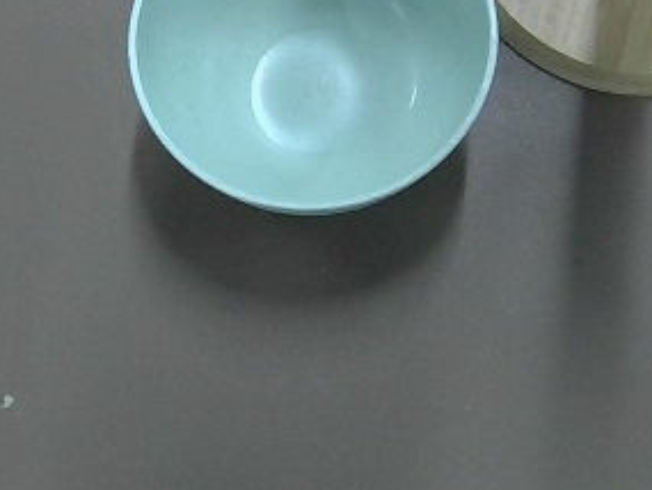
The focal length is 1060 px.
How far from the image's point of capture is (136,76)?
0.374 meters

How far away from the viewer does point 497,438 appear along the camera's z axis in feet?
1.314

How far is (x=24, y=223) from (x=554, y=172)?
215 mm

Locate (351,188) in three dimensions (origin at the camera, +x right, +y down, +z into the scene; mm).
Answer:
(9, -21, 395)

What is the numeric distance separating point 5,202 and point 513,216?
0.205 meters

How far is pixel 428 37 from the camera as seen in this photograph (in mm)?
407

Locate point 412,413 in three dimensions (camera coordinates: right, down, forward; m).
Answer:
(0.033, 0.064, 0.404)

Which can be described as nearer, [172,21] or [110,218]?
[172,21]

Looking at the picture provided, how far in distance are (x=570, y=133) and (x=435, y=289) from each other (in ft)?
0.276

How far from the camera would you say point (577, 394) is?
404 millimetres

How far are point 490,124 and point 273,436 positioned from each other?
0.152m

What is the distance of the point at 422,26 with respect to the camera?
41.0cm

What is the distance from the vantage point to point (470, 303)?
41.3cm

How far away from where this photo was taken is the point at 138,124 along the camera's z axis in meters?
0.433

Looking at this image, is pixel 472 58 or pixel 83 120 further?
pixel 83 120

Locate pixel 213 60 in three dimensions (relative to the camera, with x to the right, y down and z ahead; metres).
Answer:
(-0.044, -0.073, 0.414)

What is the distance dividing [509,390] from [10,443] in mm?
192

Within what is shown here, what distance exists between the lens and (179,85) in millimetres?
398

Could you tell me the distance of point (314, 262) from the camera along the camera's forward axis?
0.418 metres

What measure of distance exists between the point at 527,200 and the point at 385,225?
0.057m

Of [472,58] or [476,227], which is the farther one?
[476,227]
